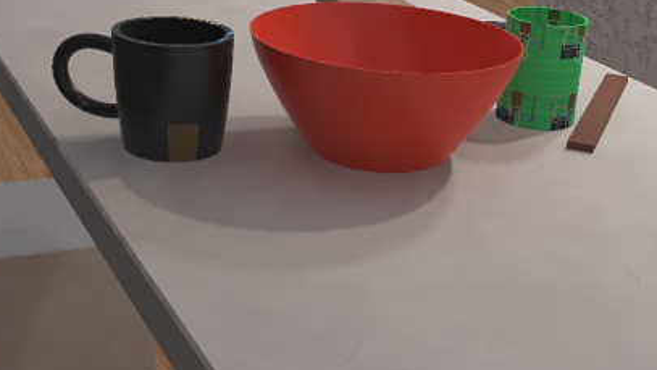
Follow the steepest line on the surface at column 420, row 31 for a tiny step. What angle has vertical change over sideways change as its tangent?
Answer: 68°
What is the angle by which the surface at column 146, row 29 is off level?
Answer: 89°
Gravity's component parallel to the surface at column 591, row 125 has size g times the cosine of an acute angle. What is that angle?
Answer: 89°
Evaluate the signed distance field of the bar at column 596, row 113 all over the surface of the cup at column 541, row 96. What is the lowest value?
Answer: 0.005 m
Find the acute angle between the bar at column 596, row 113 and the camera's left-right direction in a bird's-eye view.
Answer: 69°
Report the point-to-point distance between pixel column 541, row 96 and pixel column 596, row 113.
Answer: 0.062 m
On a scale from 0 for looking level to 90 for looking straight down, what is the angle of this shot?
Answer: 22°
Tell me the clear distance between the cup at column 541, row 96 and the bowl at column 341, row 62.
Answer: 0.032 m
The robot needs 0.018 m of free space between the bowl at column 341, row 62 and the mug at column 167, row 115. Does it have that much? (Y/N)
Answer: N
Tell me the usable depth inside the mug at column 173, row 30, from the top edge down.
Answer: 0.071 m
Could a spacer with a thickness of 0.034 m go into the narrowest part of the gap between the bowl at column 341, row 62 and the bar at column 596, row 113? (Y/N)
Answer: Y
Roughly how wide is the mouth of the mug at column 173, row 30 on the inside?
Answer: 0.065 m
